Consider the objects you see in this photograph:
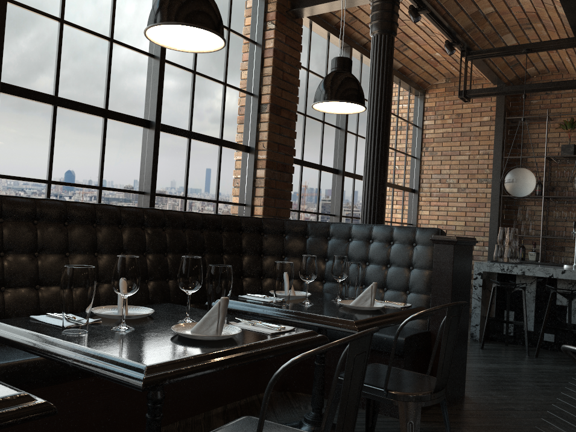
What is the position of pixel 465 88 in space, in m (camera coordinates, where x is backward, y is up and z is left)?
(-6.71, 1.60, -2.23)

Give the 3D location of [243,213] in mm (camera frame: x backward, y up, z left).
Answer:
(-5162, 20, 430)

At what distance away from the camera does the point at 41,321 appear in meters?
1.83

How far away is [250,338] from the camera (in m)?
1.76

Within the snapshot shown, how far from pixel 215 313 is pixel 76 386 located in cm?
116

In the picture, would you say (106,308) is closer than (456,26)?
Yes

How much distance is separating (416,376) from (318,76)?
170 inches

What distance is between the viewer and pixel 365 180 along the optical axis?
4632 mm

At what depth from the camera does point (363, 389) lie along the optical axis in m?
2.39

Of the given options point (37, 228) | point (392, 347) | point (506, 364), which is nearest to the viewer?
point (392, 347)

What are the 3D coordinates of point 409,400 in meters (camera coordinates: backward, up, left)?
(-2.28, -0.79, -0.52)

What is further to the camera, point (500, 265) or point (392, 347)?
point (500, 265)

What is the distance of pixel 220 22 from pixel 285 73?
348 cm

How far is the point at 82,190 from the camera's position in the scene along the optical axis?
374 centimetres

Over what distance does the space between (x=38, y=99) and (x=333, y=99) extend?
198cm

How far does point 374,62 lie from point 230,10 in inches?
55.3

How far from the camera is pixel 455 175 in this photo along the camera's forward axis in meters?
8.22

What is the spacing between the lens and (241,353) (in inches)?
63.9

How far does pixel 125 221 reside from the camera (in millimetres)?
3357

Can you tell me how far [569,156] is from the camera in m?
7.36

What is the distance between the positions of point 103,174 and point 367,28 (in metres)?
4.00

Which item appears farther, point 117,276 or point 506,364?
point 506,364

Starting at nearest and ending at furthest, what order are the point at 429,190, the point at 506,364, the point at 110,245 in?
1. the point at 110,245
2. the point at 506,364
3. the point at 429,190
